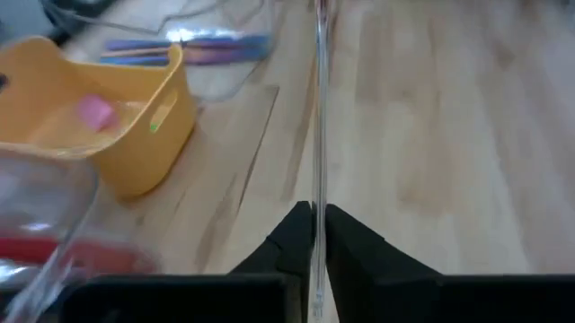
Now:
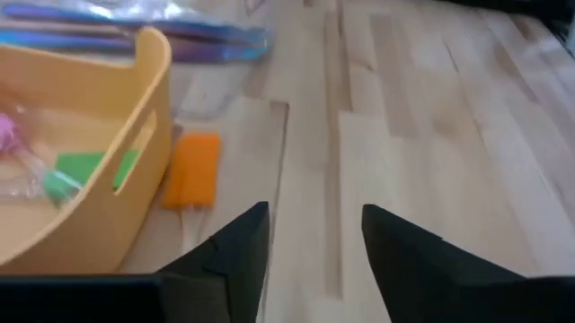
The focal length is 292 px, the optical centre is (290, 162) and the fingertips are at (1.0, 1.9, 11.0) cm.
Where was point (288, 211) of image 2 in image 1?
[264, 156]
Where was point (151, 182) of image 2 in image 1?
[181, 138]
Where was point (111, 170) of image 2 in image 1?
[148, 117]
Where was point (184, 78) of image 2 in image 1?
[210, 75]
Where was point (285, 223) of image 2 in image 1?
[261, 164]
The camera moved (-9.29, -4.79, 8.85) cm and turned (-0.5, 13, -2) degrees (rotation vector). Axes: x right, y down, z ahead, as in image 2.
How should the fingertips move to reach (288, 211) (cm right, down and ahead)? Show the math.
In image 1: (264, 156)
Lens distortion: small
With the camera's turn undone = (264, 156) rotated by (0.5, -13, 2) degrees = (195, 151)
Disparity in x = 195 - 288 = -93 px
Pixels from centre = 195 - 290 = -95 px
Depth = (focal length × move right - pixels from centre × move ahead) / disparity = (292 × (-9.29) - (-95) × 8.85) / (-93) = (-2712.68 - (-840.75)) / (-93) = -1871.93 / (-93) = 20.1 cm
Right of the camera = (x - centre x) × depth / focal length = (288 - 290) × 20.1 / 292 = -0.1 cm
Down from the camera = (y - centre y) × depth / focal length = (211 - 162) × 20.1 / 292 = 3.4 cm
Offset = (right, down, depth) - fingertips = (-0.1, 3.4, 20.1) - (1.0, 1.9, 11.0) = (-1.1, 1.5, 9.1) cm
Between the fingers? no
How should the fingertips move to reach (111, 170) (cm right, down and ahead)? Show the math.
In image 1: (148, 117)
Lens distortion: small
With the camera's turn undone = (148, 117) rotated by (0.5, -13, 2) degrees = (56, 100)
Disparity in y = 100 - 170 = -70 px
Pixels from centre = 100 - 162 = -62 px
Depth = (focal length × move down - pixels from centre × move ahead) / disparity = (292 × (-4.79) - (-62) × 8.85) / (-70) = (-1398.68 - (-548.7)) / (-70) = -849.98 / (-70) = 12.1 cm
Right of the camera = (x - centre x) × depth / focal length = (111 - 290) × 12.1 / 292 = -7.4 cm
Down from the camera = (y - centre y) × depth / focal length = (170 - 162) × 12.1 / 292 = 0.3 cm
Offset = (right, down, depth) - fingertips = (-7.4, 0.3, 12.1) - (1.0, 1.9, 11.0) = (-8.4, -1.6, 1.1) cm
Between the fingers? no
